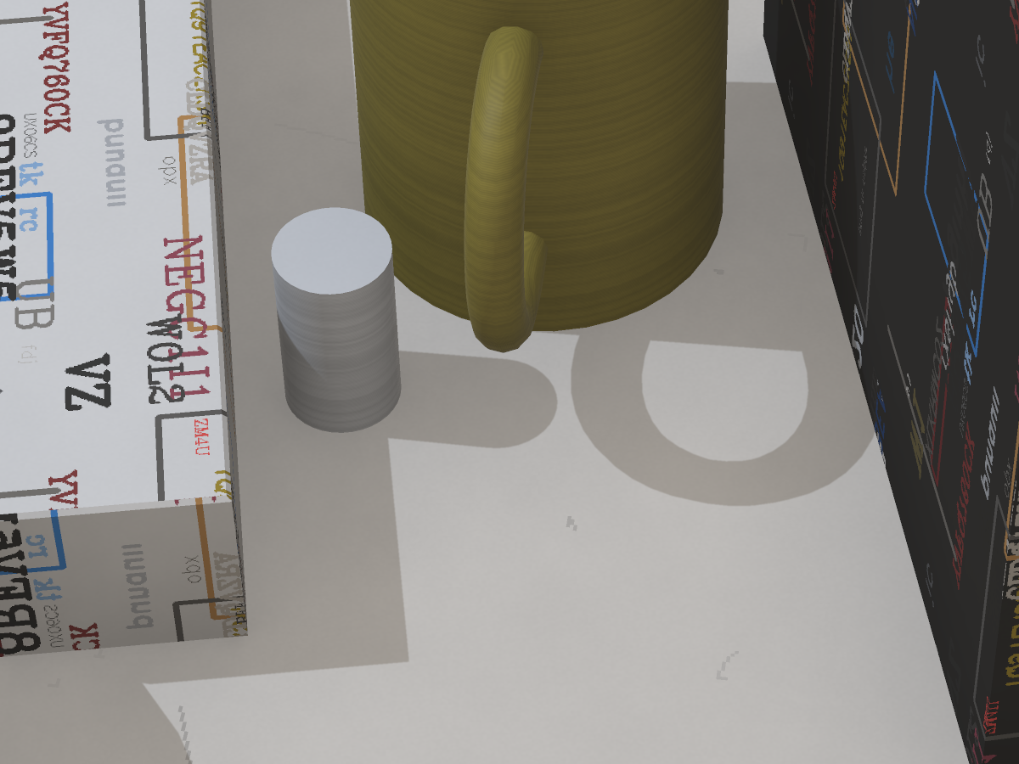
Report the depth value at pixel (819, 244). Use inches. Digits only.
27.5
I'd like the distance from the camera to the mug at (587, 133). Use inches. Digits only.
25.5
The cylinder at (337, 319) to pixel (237, 490), how far? Use inches. Digits only.
1.4
What's the range from the camera to pixel (587, 19)? Use inches. Digits only.
24.7
how far is it pixel (266, 682) to the mug at (587, 133)
Use inches. Digits only.
4.3
What's the depth to the cylinder at (337, 319)? Use inches. Digits only.
25.5
